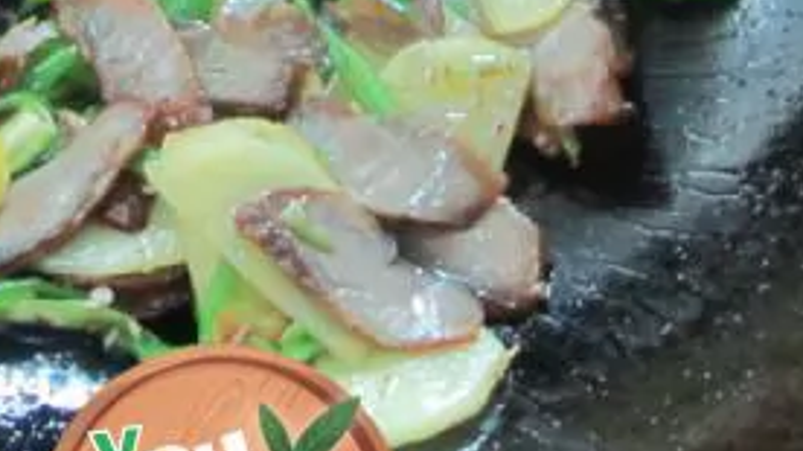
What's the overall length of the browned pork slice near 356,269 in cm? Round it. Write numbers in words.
Five centimetres

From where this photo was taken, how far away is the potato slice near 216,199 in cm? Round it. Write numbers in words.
Fifty-eight centimetres

